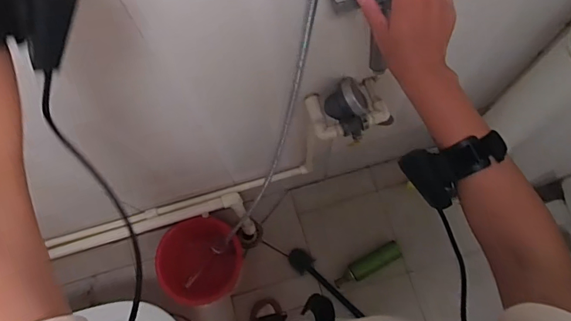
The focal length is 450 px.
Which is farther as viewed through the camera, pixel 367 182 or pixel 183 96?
pixel 367 182

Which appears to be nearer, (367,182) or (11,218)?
(11,218)

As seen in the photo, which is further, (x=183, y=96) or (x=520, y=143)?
(x=520, y=143)

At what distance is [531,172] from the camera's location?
1802mm

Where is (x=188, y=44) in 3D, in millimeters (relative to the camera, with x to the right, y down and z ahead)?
(-140, -167, 645)

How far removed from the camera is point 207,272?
1454 millimetres

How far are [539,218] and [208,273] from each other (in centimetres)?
116.2

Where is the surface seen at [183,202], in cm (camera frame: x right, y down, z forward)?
(-30.7, 12.7, 134.2)

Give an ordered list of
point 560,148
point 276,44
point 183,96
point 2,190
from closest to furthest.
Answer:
point 2,190 < point 276,44 < point 183,96 < point 560,148

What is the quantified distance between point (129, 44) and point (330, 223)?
1118 mm

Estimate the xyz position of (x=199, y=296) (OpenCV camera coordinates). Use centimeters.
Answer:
(-27.7, 43.4, 143.3)

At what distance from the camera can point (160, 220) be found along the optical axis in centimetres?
134.9

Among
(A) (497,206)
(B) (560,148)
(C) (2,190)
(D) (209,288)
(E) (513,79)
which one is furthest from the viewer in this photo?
(B) (560,148)

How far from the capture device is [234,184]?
1355mm

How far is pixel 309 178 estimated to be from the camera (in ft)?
5.216

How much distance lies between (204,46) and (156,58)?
72 mm

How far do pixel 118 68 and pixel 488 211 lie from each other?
21.56 inches

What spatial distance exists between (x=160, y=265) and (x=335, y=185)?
0.642 m

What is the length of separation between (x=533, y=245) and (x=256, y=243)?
1167 mm

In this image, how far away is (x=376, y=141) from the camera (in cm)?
132.1

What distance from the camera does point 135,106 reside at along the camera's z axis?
2.641 feet

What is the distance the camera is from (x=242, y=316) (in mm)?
1490

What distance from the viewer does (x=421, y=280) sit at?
61.17 inches
